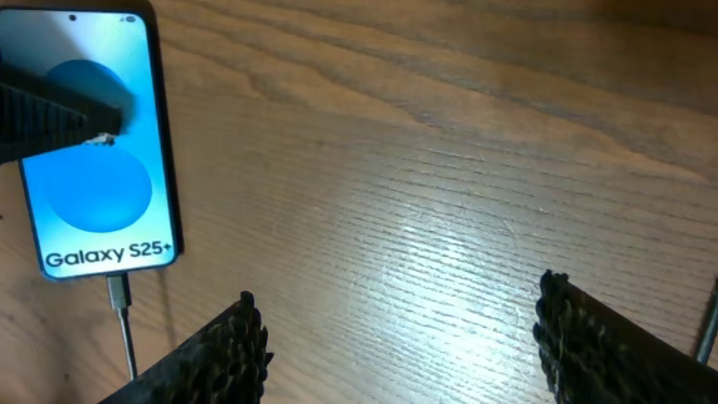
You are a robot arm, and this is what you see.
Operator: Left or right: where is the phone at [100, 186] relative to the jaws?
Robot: left
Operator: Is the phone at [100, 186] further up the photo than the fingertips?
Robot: yes
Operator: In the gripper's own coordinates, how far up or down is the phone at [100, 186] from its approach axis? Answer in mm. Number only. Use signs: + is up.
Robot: -34
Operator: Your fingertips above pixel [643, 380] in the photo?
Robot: yes
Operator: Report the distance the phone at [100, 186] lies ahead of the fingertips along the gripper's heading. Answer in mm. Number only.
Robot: 144
